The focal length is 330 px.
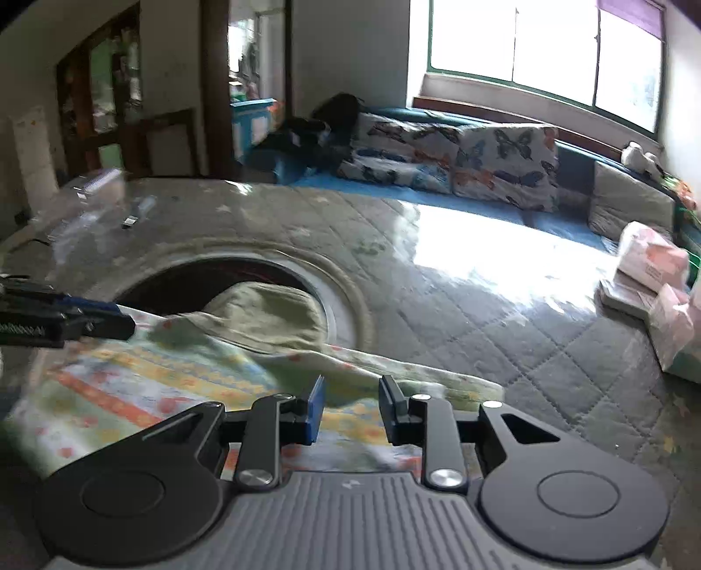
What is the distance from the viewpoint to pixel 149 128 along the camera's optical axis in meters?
2.00

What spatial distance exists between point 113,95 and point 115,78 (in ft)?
0.70

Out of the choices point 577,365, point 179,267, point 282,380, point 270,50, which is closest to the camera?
point 282,380

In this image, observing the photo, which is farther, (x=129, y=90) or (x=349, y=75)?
(x=129, y=90)

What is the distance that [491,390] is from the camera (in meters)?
0.19

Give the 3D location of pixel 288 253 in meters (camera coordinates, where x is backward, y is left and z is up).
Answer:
(-0.338, 0.066, 0.054)

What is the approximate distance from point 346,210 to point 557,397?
346 millimetres

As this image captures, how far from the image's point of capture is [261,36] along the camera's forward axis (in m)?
2.99

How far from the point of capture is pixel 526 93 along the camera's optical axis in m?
1.79

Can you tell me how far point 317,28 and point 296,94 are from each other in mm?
506

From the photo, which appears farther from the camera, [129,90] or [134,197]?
[129,90]

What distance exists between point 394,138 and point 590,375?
1.70 m

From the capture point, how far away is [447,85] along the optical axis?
78.02 inches

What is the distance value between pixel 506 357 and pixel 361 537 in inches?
8.51

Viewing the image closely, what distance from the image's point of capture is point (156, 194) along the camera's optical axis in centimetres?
52.2

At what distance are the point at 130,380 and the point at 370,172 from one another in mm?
1579

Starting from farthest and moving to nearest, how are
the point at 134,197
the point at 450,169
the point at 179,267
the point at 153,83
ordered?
the point at 153,83, the point at 450,169, the point at 134,197, the point at 179,267

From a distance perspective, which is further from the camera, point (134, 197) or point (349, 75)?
point (349, 75)

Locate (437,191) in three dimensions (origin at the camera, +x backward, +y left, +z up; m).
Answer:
(-1.517, -0.428, 0.562)

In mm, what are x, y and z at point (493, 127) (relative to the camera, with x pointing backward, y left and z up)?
(-1425, -757, 938)

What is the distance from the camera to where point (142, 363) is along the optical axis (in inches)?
7.38

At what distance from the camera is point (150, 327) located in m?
0.22

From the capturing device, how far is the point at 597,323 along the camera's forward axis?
255 millimetres
